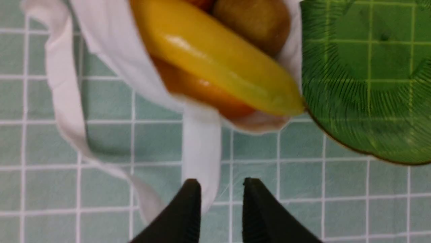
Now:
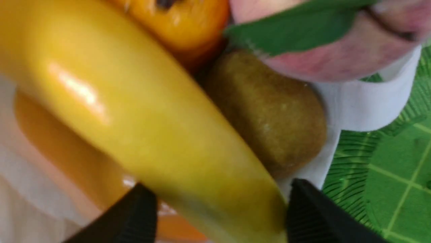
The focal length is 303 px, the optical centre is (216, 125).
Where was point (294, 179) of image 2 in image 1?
on the gripper
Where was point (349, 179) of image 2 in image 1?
[327, 54]
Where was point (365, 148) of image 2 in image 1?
[328, 30]
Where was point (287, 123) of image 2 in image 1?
[260, 11]
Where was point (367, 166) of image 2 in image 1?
[335, 41]
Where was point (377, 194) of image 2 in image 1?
[351, 57]
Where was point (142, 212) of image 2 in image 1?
on the gripper
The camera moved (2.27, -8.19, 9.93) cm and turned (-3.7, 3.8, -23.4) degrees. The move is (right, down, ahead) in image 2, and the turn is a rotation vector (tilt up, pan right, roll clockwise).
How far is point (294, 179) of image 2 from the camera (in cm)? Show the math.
Same point in image 1: it moves with the camera, so can't triangulate
Depth ≈ 11.4 cm
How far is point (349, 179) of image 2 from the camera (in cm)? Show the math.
Same point in image 1: (327, 54)
Lens distortion: small
Without the rotation = (327, 54) rotated by (3.7, -3.8, 23.4) degrees = (329, 81)
Disparity in y = 81 − 179 = -98 px
Pixels from centre = 81 − 125 = -44 px
Depth = (focal length × move down − pixels from centre × move ahead) ÷ disparity = (303 × (-8.19) − (-44) × 9.93) ÷ (-98) = (-2481.57 − (-436.92)) ÷ (-98) = -2044.65 ÷ (-98) = 20.9 cm
